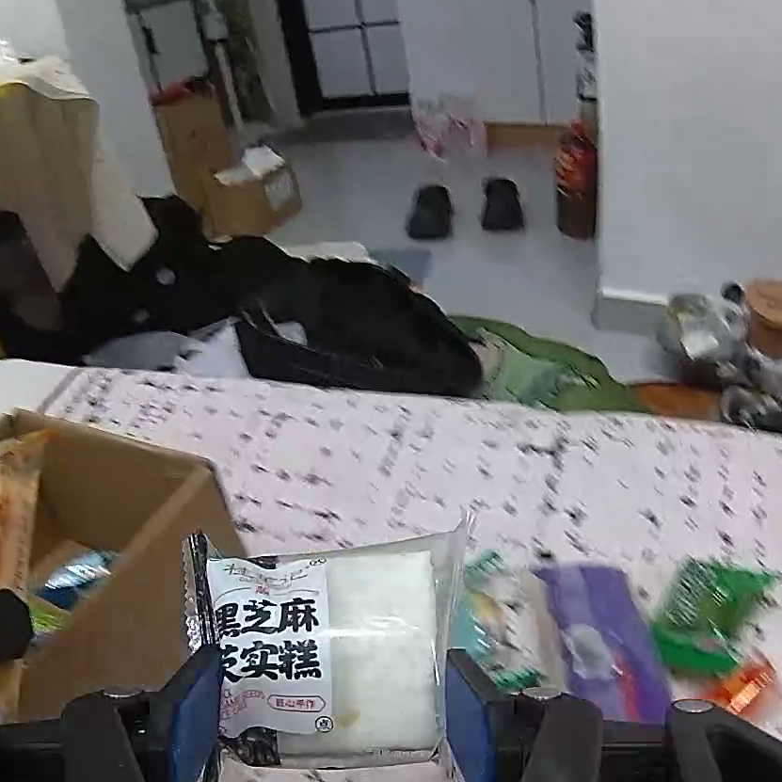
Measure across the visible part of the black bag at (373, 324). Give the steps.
Actual size ~ 37.3 cm
Edges: (244, 306), (465, 337)
Apparent size = sqrt((465 - 244)**2 + (337 - 306)**2) = 223 px
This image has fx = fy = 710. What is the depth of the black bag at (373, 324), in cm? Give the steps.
Distance from the camera = focal length * actual size / apparent size = 710 * 37.3 / 223 = 118.8 cm
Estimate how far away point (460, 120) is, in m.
2.06
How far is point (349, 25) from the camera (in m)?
2.60
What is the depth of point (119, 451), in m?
0.33
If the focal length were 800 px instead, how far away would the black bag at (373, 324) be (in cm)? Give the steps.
Distance from the camera = focal length * actual size / apparent size = 800 * 37.3 / 223 = 133.8 cm
